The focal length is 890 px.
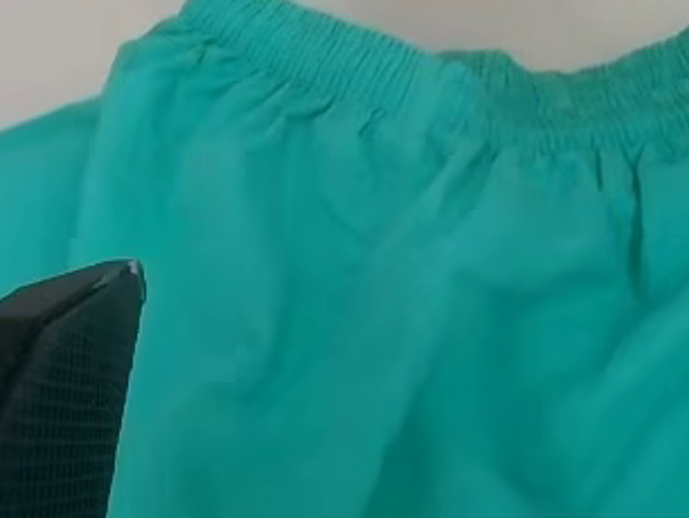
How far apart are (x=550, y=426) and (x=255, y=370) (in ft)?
0.251

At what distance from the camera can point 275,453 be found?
0.221 m

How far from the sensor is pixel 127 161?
27.1cm

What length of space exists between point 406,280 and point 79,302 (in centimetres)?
15.3

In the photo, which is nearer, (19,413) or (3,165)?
(19,413)

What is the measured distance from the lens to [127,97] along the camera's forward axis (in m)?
0.277

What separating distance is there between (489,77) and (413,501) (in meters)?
0.141

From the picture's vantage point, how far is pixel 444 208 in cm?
24.2

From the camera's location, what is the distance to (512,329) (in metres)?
0.233

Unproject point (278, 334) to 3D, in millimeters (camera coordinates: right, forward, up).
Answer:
(-17, 238, -20)

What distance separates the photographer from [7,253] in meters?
0.281

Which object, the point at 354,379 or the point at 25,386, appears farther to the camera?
the point at 354,379

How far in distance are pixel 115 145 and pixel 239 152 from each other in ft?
0.128

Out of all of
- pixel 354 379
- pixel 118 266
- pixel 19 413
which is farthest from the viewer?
pixel 354 379

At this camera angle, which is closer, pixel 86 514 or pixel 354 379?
pixel 86 514

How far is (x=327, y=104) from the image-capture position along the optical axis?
10.59 inches

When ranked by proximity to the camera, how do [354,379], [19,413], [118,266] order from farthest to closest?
[354,379], [118,266], [19,413]

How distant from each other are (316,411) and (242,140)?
0.291ft

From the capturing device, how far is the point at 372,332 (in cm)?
23.1

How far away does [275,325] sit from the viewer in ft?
0.787

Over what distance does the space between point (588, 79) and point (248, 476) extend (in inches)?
6.50

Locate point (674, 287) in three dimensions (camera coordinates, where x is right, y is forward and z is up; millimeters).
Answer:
(88, 234, -7)

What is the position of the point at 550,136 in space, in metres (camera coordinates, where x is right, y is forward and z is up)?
(0.062, 0.261, 0.037)
